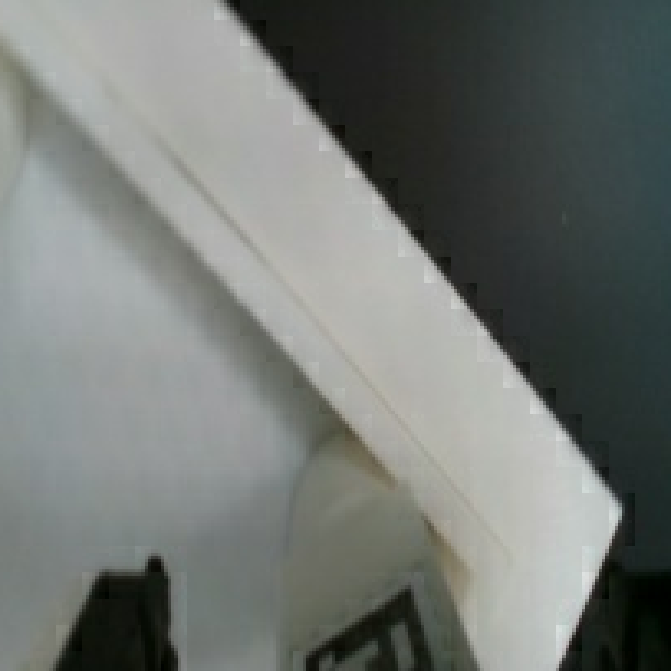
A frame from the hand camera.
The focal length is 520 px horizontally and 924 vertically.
Q: From where this photo was taken, how far away is the spot at pixel (195, 573) (centimeters)?
A: 14.2 centimetres.
Q: From where this photo was taken, how far away is the spot at pixel (231, 343) (centimeters)?
A: 13.6 centimetres.
Q: From where this photo was taken, how far away is the spot at pixel (462, 320) (centimeters)?
A: 11.4 centimetres.
